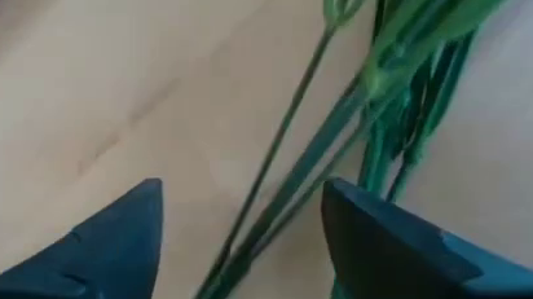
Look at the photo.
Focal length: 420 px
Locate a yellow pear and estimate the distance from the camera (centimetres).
I can't see the yellow pear here.
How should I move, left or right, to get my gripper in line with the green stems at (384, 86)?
Pretty sure it's right.
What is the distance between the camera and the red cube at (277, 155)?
I can't see the red cube here.
